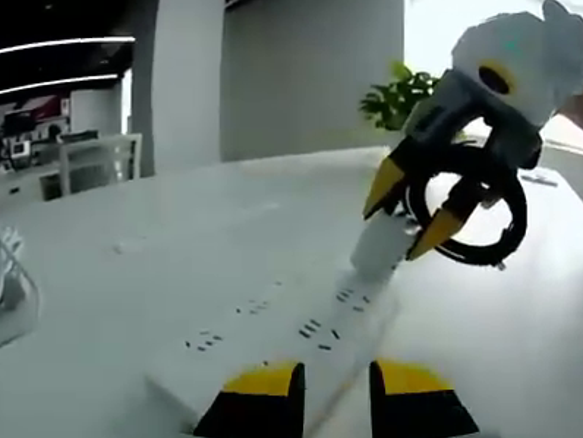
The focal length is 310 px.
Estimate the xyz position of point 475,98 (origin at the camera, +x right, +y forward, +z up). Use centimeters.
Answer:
(13.4, 18.8, 9.0)

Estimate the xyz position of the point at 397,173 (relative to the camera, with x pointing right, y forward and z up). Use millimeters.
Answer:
(81, 225, 35)

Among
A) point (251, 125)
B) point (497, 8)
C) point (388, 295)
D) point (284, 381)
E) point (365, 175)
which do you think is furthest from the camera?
point (251, 125)

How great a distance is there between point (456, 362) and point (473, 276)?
0.457 feet

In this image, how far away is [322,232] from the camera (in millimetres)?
375

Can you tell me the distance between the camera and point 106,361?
15.8cm

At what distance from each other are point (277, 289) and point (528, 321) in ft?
0.718

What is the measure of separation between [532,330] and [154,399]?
0.276 m

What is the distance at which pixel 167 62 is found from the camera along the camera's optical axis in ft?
7.651

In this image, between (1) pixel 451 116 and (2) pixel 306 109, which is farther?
(2) pixel 306 109

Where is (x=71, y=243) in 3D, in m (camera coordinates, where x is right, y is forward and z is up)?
(-0.283, 0.321, -0.031)

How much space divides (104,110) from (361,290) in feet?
19.058

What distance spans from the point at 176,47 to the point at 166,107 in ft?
1.892

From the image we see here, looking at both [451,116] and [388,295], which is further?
[388,295]

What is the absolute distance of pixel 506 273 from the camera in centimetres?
27.6

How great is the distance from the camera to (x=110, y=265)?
0.892ft

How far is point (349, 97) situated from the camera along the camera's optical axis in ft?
8.459

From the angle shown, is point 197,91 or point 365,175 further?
point 197,91

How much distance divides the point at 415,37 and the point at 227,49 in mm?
2449

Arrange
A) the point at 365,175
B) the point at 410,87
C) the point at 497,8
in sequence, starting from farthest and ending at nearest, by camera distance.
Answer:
the point at 497,8 → the point at 410,87 → the point at 365,175

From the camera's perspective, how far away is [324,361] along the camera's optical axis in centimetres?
17.3

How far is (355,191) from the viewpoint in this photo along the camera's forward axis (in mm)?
592

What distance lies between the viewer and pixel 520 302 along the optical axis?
0.734ft
